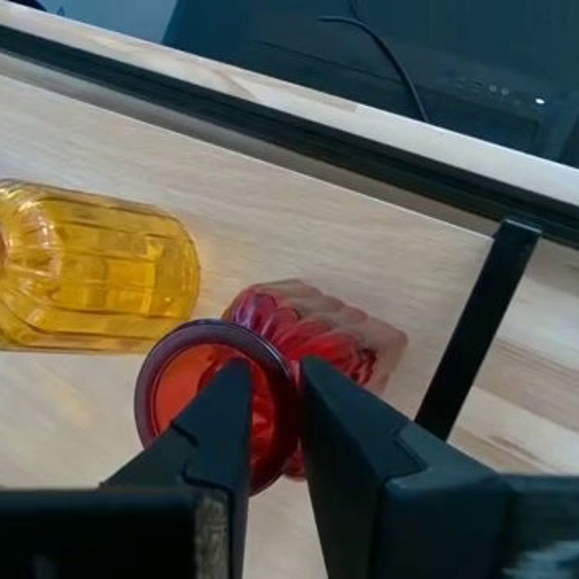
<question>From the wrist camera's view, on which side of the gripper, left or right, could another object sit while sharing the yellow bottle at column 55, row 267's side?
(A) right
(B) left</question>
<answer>B</answer>
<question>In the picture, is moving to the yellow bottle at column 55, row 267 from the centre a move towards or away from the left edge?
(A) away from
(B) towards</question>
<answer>B</answer>
